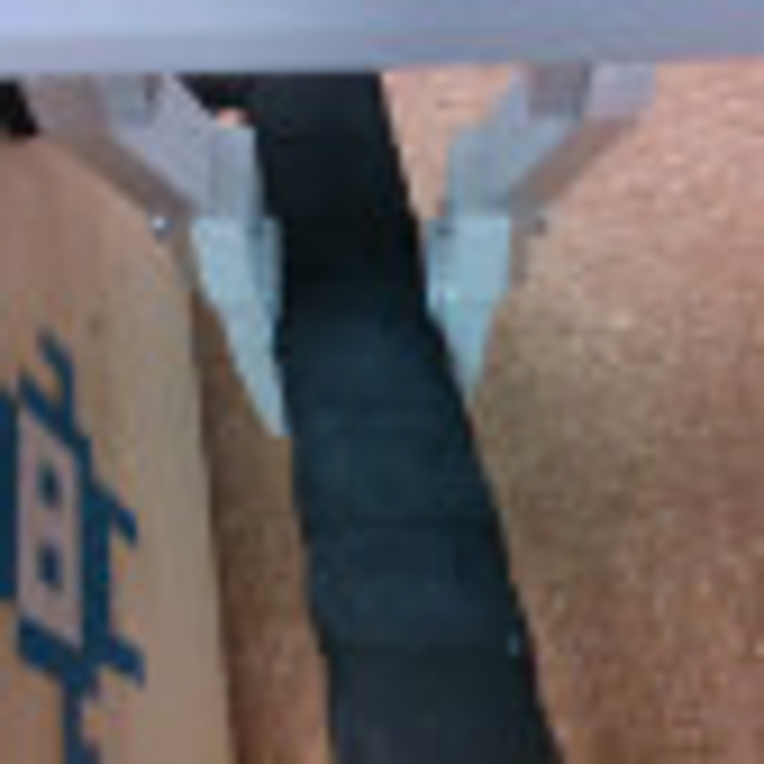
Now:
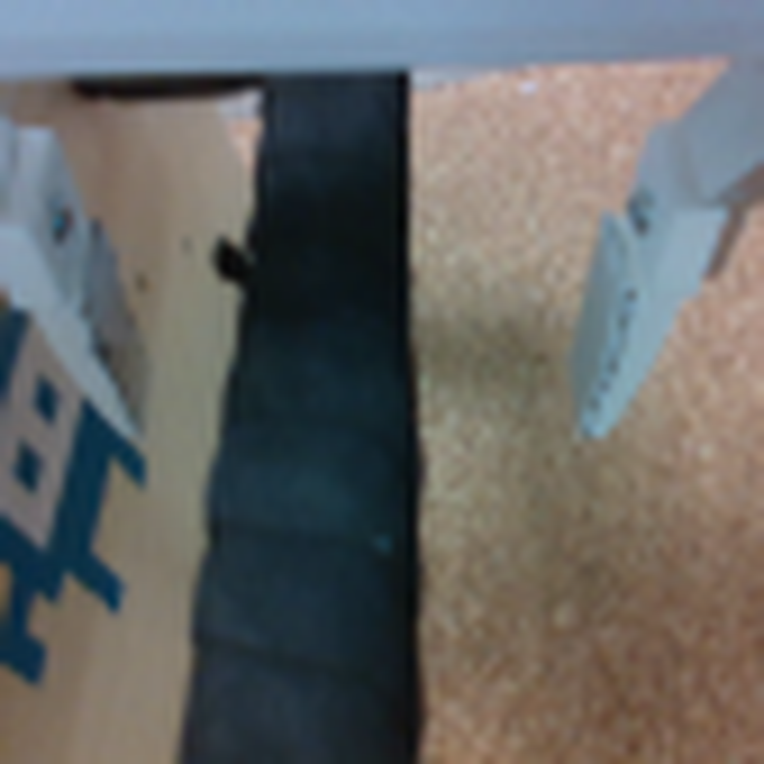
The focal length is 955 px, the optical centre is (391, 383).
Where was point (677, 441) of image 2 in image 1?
out of view
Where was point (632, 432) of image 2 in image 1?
out of view
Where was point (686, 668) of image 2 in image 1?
out of view
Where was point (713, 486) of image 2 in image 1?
out of view
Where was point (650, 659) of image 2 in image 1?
out of view
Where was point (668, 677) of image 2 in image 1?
out of view
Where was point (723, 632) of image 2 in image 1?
out of view
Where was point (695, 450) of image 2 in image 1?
out of view
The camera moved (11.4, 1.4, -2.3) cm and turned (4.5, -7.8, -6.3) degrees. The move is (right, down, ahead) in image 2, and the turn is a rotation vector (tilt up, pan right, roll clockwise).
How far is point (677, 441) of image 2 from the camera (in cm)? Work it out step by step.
Same point in image 1: out of view, so can't triangulate
Depth ≈ 30.0 cm
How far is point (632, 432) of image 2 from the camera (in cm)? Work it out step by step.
Same point in image 1: out of view, so can't triangulate
Depth ≈ 30.6 cm
